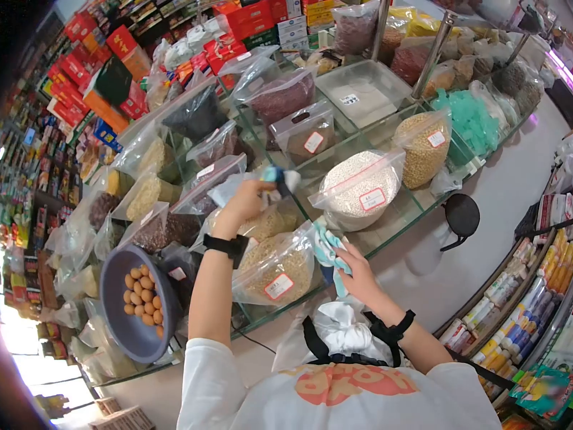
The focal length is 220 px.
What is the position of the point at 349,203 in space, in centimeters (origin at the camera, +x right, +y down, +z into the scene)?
(14.2, -2.7, 48.7)

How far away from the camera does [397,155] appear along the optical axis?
19.02 inches

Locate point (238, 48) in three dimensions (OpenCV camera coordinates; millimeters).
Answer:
(-418, -1254, 1303)

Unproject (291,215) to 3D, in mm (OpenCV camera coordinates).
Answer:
(16, 1, 752)

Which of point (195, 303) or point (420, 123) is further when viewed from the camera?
point (420, 123)

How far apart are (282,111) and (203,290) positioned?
512mm

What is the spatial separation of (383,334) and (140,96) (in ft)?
6.826

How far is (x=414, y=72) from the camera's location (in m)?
0.695

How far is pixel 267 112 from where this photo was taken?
0.597m

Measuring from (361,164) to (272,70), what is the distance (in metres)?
0.541

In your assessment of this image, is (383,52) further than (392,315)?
Yes

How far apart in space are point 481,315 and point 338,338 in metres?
1.316

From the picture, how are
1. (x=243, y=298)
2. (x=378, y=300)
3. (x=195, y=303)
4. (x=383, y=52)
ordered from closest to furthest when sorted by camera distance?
1. (x=195, y=303)
2. (x=378, y=300)
3. (x=243, y=298)
4. (x=383, y=52)

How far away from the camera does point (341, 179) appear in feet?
1.658

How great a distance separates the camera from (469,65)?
1.975 feet

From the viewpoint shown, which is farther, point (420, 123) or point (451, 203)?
point (451, 203)

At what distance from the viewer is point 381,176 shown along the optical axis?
0.495 m

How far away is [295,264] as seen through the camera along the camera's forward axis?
502mm

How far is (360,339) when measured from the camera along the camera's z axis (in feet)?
1.194

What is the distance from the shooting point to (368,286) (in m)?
0.388

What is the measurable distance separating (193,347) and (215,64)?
5.777ft

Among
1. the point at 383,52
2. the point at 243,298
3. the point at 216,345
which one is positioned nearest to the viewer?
the point at 216,345

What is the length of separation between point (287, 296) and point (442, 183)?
553mm
